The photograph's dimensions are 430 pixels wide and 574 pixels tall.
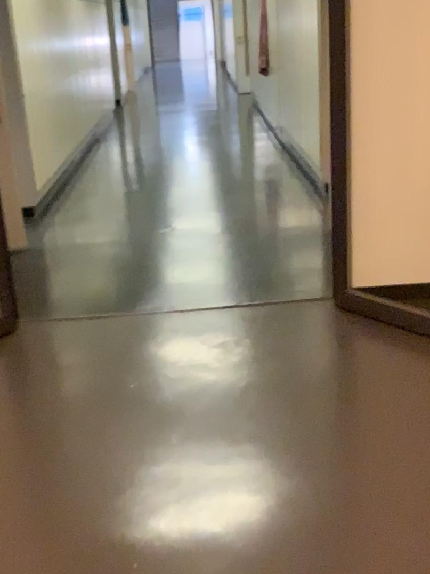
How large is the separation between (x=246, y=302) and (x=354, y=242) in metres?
0.64

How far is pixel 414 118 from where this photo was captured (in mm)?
4149

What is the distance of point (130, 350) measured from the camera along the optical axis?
398 centimetres

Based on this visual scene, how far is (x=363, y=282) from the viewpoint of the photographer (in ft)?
14.6

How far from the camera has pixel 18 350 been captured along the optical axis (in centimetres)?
405

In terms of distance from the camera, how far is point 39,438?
3180 mm

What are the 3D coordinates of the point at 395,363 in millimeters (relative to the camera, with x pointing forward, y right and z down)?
(3667, 760, 322)

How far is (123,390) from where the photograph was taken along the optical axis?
3.57 metres

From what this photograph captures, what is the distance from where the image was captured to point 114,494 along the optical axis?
2.78 metres

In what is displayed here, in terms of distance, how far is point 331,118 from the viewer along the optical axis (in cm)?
408

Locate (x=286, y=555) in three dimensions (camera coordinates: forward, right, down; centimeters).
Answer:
(241, 20, 75)

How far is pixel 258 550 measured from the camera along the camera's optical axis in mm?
2435

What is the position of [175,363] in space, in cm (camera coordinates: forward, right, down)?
(382, -18, 34)
